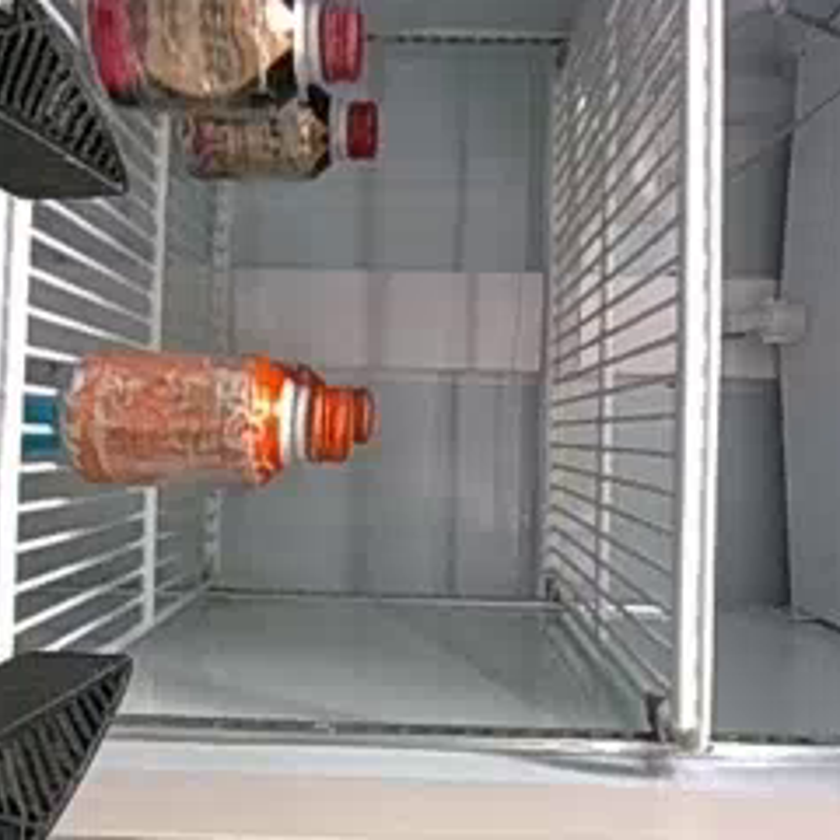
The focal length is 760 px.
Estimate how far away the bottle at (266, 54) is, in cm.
36.0
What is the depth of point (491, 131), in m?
0.652
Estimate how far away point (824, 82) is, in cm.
56.6
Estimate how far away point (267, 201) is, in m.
0.654
